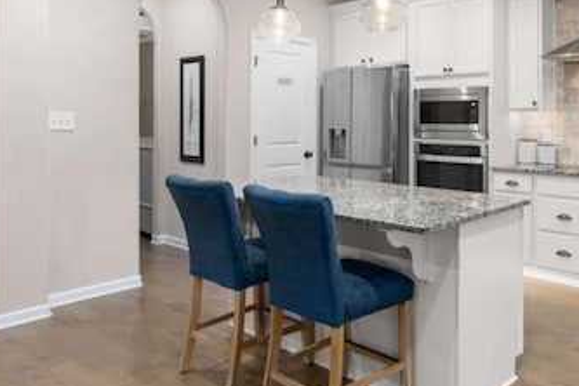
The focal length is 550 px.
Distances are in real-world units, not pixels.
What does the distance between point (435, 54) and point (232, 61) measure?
5.78 ft

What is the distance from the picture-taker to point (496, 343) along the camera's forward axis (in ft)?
8.20

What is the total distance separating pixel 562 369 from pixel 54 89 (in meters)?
3.54

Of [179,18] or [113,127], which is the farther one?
[179,18]

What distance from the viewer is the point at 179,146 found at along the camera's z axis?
217 inches

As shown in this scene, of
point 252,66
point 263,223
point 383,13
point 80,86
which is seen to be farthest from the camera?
point 252,66

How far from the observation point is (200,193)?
253cm

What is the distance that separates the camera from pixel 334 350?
7.09 feet

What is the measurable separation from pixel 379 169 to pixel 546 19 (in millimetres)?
1921

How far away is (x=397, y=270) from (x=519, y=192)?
218cm

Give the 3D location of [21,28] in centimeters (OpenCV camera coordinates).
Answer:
(-162, -103, 356)

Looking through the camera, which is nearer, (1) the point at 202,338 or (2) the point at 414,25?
(1) the point at 202,338

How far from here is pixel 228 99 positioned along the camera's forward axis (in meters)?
4.75

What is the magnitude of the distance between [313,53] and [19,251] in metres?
2.98

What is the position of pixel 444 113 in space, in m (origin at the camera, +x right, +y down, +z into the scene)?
(1.33, -0.68, 4.54)

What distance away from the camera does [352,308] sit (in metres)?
2.13

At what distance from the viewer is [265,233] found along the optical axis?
7.45 ft

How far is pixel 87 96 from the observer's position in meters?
4.04

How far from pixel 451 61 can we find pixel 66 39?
293 cm

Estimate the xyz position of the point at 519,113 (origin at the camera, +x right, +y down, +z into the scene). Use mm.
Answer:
(2018, -688, 4549)

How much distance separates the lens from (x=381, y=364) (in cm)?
261

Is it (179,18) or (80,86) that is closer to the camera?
(80,86)

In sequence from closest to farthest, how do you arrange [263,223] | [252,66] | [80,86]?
[263,223], [80,86], [252,66]
